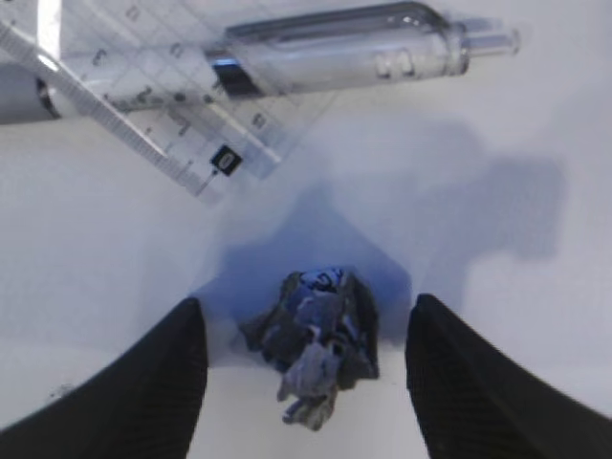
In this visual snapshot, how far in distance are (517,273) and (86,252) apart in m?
0.11

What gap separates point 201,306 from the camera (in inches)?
4.68

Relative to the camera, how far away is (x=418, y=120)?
107 millimetres

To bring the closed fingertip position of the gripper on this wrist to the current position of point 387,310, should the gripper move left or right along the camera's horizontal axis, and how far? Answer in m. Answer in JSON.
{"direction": "right", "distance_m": 0.022}

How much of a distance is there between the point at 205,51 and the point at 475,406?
0.08 metres

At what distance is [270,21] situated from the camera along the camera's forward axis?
9.8 centimetres

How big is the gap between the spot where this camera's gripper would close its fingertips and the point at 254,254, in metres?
0.02

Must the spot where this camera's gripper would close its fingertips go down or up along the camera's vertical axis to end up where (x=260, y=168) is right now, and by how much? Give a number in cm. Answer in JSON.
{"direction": "up", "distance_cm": 3.5}

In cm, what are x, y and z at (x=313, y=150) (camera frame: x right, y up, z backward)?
(0.1, 1.4, -10.8)

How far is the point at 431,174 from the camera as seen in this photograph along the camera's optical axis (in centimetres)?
11.1

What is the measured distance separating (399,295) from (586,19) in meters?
0.07

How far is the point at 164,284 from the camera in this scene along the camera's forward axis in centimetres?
11.6

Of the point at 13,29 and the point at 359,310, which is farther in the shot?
the point at 359,310

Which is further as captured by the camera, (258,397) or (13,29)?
(258,397)

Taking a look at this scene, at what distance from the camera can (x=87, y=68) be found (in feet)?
0.30

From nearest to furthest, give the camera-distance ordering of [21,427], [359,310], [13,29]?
[21,427] < [13,29] < [359,310]

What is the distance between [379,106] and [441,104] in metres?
0.01

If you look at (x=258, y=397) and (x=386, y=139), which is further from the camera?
(x=258, y=397)

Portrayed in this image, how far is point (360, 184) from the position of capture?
11.1 centimetres

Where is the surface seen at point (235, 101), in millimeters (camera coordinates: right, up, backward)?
(-15, 23, -97)

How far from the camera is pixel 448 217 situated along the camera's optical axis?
0.12 m

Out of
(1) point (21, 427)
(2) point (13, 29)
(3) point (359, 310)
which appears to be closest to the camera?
(1) point (21, 427)

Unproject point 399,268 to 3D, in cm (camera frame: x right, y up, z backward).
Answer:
(2.3, -1.4, -11.8)

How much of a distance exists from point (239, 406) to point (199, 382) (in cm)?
2.3

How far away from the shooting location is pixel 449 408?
9.0 cm

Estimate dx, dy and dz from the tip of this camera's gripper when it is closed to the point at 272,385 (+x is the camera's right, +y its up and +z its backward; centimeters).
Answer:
(-0.8, -2.2, -0.6)
